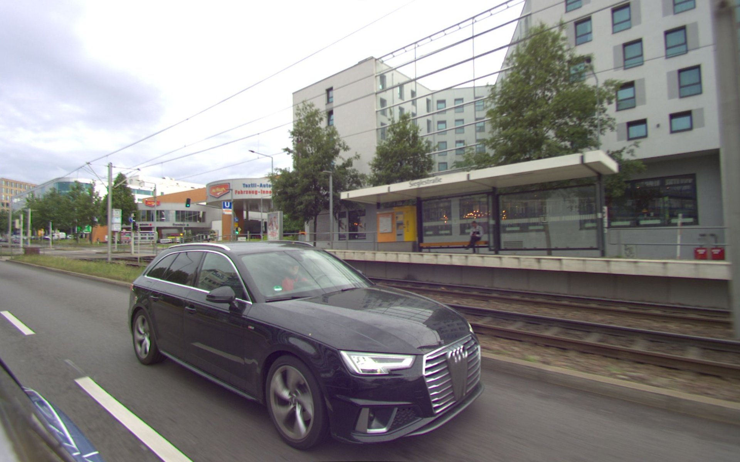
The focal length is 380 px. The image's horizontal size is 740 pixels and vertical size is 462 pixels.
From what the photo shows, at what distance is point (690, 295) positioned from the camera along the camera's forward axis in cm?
967

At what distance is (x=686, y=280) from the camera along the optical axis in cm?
975

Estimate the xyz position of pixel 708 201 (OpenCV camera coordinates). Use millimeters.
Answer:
(23413, -1849, 26136)

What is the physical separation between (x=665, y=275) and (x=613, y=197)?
15508 millimetres

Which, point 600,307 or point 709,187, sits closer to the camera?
point 600,307

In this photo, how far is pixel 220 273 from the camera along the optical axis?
212 inches

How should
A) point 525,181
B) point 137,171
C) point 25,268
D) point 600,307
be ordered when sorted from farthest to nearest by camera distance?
point 137,171
point 25,268
point 525,181
point 600,307

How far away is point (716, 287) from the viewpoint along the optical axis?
30.7ft

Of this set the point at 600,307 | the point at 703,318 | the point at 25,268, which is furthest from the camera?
the point at 25,268

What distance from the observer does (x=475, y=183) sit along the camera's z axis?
45.9 feet

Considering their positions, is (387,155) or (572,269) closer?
(572,269)

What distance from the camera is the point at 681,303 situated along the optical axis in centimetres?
975

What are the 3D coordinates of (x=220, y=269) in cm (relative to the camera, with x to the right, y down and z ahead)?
(-199, 54, 531)

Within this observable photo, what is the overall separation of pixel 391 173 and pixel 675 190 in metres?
20.6

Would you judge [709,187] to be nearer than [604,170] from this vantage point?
No

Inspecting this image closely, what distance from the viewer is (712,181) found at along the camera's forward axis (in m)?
26.0

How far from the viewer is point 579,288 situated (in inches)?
450

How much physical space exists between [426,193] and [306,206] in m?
22.2

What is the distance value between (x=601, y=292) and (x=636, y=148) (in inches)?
854

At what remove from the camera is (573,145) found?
24.2 meters

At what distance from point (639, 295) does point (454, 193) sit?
7.52 meters

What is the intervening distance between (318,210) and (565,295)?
28.9 meters

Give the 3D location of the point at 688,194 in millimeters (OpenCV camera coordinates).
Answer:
(22742, -2385, 26972)
